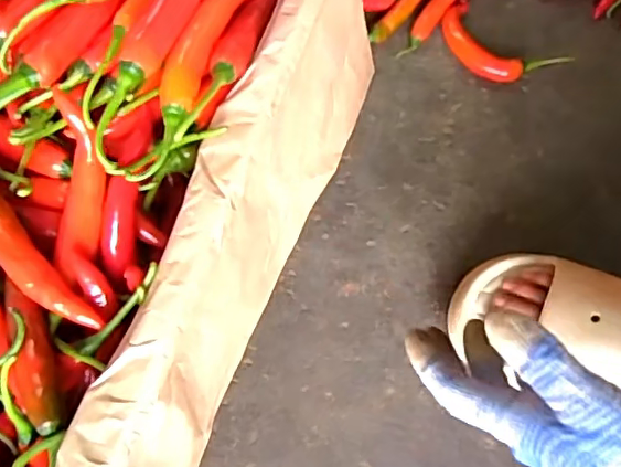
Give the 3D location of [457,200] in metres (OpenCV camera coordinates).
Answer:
(0.122, -0.027, 0.526)

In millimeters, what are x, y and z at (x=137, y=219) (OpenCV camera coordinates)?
(-91, -8, 319)

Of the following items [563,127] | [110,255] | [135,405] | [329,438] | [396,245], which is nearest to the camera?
[135,405]

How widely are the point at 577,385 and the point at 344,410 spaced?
0.222 meters

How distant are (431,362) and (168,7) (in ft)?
0.739

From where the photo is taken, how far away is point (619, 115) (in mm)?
568

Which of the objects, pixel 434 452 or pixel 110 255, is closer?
pixel 110 255

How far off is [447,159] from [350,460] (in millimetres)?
262

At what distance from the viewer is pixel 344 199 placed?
523 mm

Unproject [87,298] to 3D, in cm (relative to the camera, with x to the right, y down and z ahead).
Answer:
(-10.7, 3.1, 29.0)

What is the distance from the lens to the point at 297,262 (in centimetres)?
49.7

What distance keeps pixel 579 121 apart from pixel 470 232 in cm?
15.1

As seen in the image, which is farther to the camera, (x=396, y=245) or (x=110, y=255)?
(x=396, y=245)

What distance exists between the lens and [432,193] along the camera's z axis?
20.72 inches

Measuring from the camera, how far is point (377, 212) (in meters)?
0.520

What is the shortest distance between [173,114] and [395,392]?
0.280 meters

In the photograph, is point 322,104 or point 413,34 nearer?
point 322,104

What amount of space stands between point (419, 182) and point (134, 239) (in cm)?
28.6

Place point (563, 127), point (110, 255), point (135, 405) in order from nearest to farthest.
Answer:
1. point (135, 405)
2. point (110, 255)
3. point (563, 127)

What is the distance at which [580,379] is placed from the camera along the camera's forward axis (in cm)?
26.9

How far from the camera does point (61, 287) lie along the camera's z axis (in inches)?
11.27

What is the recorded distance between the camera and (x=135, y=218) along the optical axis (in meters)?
0.317

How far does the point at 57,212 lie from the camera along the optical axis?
321mm
